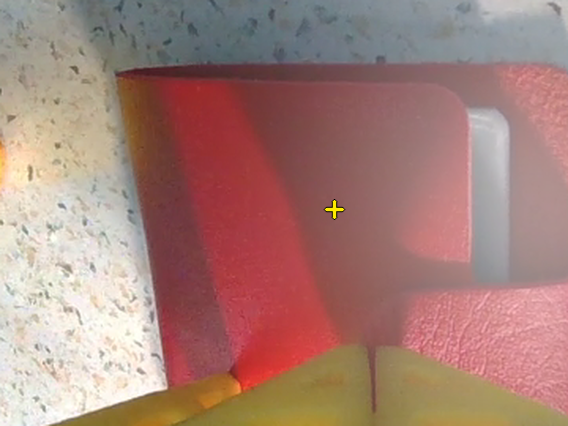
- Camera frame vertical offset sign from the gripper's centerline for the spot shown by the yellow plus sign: up
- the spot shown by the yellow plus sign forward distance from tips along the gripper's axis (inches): 0.6
